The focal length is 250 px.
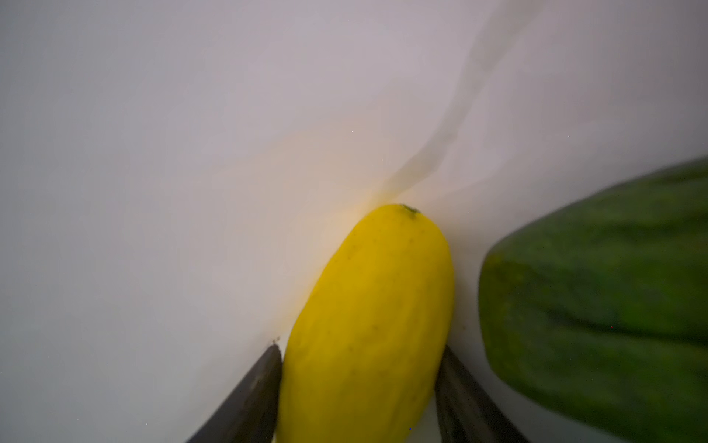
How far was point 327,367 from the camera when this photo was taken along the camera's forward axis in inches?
2.67

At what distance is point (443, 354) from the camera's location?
85 millimetres

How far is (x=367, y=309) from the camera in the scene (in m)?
0.07

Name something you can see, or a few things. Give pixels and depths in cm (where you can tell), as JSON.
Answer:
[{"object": "dark green fruit", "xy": [594, 306]}, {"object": "yellow oblong fruit", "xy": [368, 299], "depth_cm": 7.1}]

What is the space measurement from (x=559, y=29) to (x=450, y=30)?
0.131 ft

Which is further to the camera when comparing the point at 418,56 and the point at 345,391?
the point at 418,56

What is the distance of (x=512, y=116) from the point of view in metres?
0.09

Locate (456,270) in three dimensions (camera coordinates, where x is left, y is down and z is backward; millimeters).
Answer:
(-39, 20, -98)

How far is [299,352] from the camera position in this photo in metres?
0.07

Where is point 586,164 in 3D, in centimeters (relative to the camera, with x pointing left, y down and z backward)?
(-7.0, -1.4, -7.5)

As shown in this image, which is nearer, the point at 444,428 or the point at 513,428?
the point at 513,428

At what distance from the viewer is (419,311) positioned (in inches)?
2.88

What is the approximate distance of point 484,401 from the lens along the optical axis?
0.217 feet

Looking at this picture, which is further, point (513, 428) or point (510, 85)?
point (510, 85)

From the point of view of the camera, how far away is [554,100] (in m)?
0.08

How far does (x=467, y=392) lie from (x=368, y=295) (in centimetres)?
3.6

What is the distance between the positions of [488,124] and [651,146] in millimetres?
43

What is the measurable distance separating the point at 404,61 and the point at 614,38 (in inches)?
2.78
